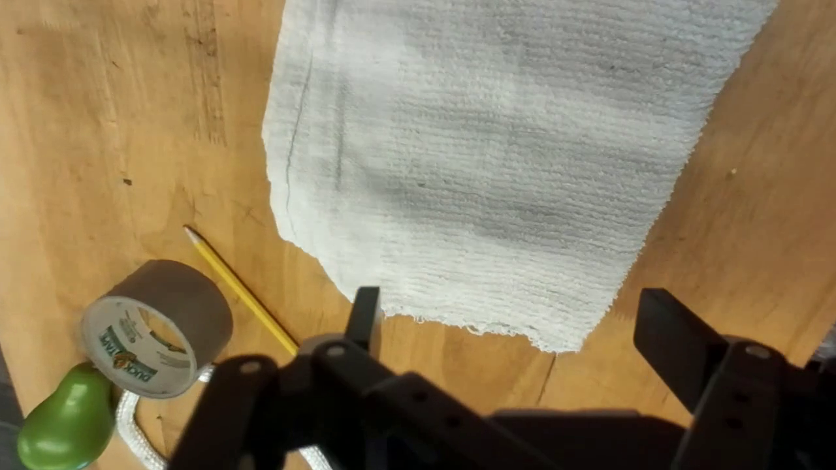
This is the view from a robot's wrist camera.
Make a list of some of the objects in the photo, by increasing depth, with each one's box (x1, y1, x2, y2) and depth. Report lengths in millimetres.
white towel: [263, 0, 775, 352]; 260 mm
yellow pencil: [184, 226, 298, 355]; 338 mm
gray duct tape roll: [80, 260, 233, 398]; 389 mm
green pear: [18, 362, 114, 470]; 404 mm
white rope: [116, 365, 331, 470]; 447 mm

